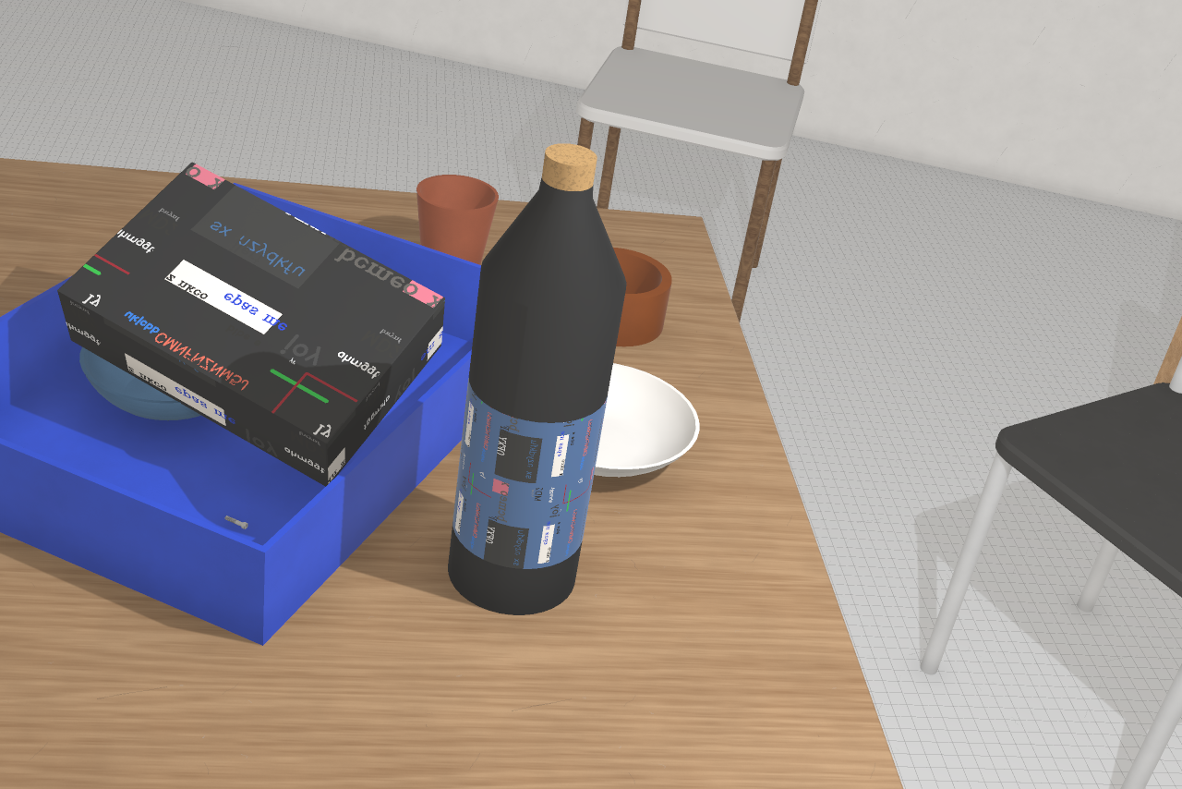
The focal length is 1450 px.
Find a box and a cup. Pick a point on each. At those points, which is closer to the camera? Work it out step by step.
Box: at (255, 321), depth ≈ 101.4 cm
Cup: at (454, 224), depth ≈ 127.3 cm
Depths: 101.4 < 127.3
Closer: box
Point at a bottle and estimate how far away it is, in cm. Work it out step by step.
Location: (536, 395)
Edges: (469, 371), (607, 387)
Apparent size = √((607 - 469)² + (387 - 371)²) = 139 px
Actual size ≈ 8.5 cm
Depth = focal length · actual size / apparent size = 1450 · 8.5 / 139 = 88.7 cm
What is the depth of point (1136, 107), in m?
3.95
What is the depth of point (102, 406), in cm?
108.4
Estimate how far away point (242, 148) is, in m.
3.62
